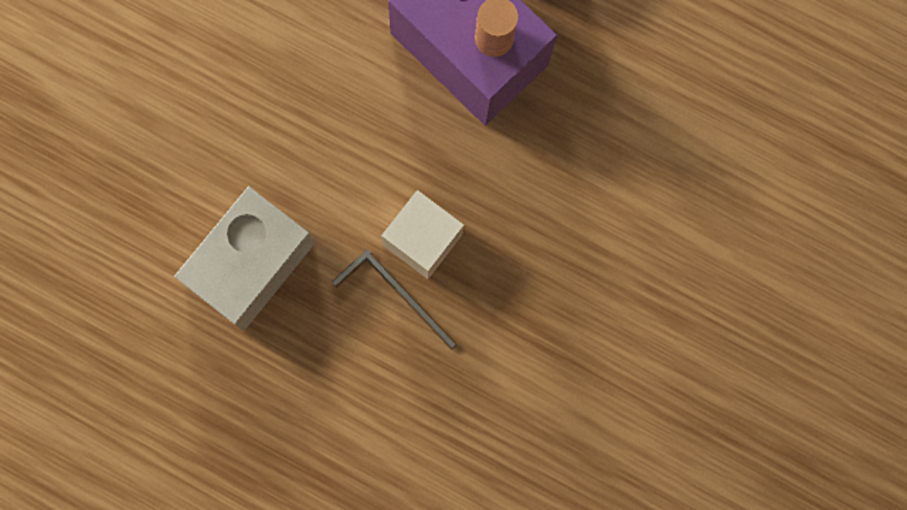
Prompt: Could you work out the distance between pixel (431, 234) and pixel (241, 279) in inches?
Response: 4.0 inches

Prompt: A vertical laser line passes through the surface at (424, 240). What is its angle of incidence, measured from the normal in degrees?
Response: 0°

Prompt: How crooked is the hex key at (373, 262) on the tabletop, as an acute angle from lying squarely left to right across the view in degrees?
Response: 47°

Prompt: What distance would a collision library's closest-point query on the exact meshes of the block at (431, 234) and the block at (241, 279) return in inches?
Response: 1.5 inches

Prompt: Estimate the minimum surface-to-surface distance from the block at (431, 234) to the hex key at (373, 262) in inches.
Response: 0.3 inches

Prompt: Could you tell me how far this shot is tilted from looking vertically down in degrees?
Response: 9°

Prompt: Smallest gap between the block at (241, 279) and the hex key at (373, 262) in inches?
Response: 0.8 inches

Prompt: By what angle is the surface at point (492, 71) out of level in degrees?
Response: 0°

